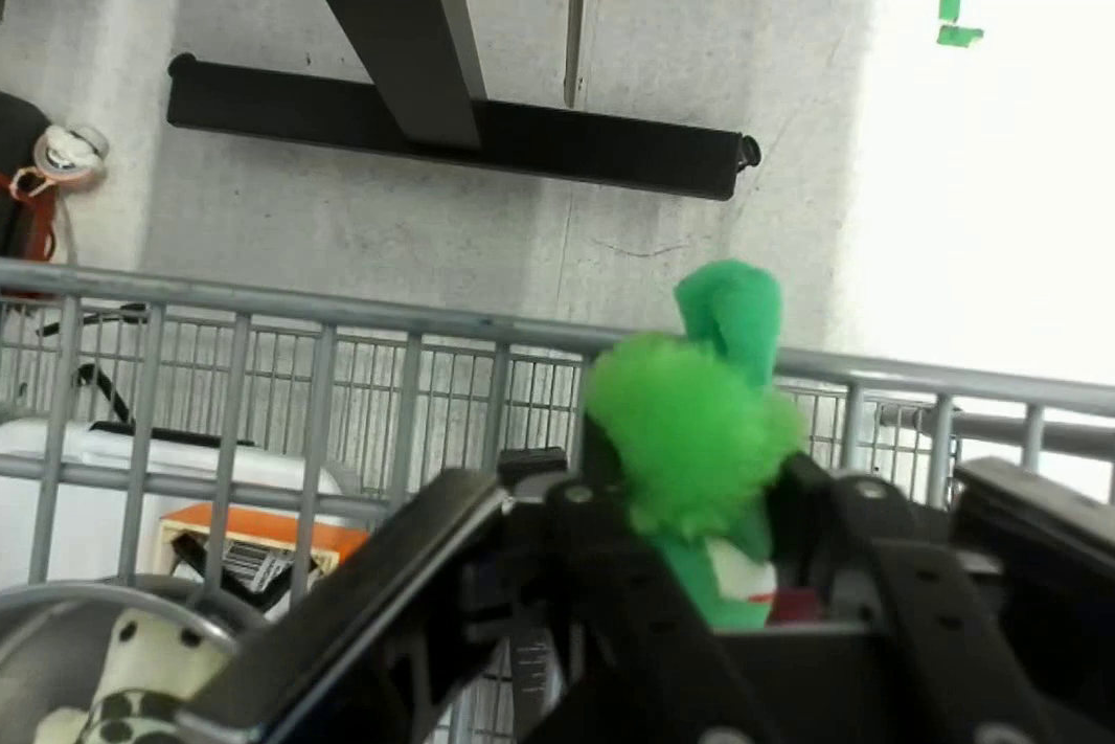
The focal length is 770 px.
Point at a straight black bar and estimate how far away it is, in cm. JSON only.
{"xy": [548, 142], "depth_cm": 82.7}
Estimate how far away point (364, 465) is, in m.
0.84
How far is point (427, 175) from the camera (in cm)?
86.8
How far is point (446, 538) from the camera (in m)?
0.11
